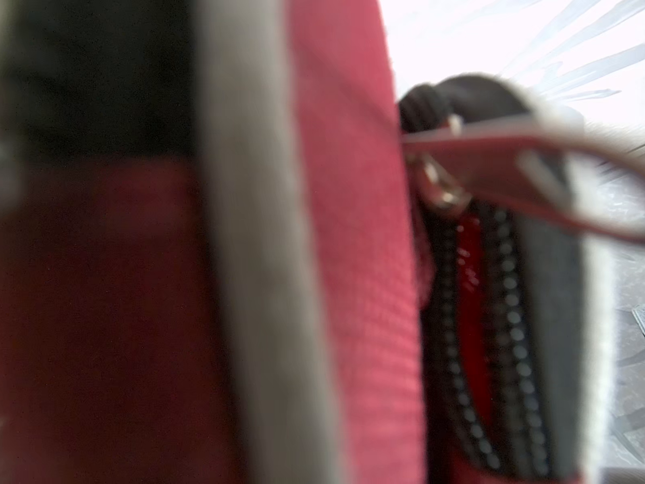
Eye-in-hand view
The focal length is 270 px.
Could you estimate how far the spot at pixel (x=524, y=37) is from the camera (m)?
~0.260 meters
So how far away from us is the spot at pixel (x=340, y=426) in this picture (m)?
~0.052 meters
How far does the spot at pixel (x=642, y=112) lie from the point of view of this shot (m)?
~0.434 meters
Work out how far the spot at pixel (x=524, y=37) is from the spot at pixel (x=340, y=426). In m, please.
~0.358 meters
